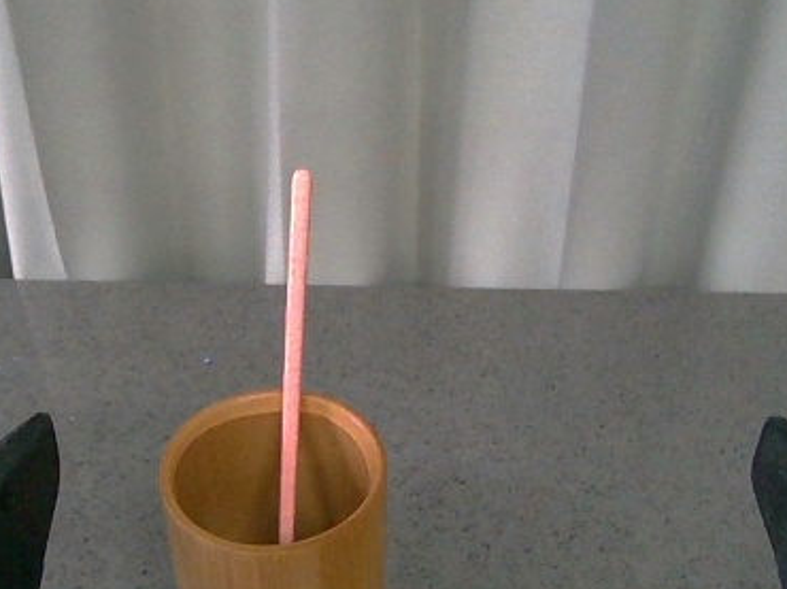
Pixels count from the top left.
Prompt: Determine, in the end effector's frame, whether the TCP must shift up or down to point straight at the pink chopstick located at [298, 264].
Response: down

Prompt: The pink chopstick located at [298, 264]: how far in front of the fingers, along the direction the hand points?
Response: 8.2 inches

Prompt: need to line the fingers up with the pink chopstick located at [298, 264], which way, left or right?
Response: left

